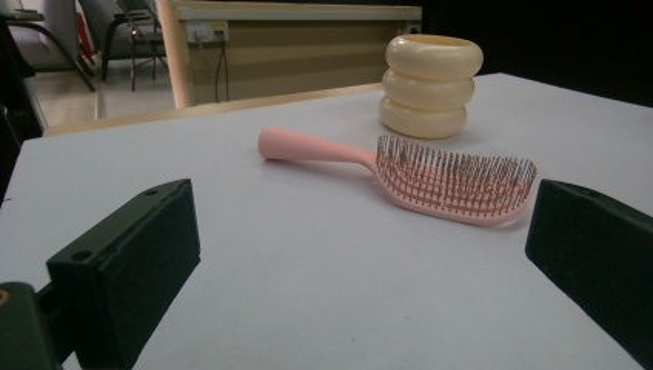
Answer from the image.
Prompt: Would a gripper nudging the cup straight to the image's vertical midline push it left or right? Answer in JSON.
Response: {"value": "left"}

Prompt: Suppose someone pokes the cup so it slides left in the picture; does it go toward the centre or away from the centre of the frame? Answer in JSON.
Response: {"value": "toward the centre"}

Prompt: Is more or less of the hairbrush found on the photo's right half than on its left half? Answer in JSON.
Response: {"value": "more"}

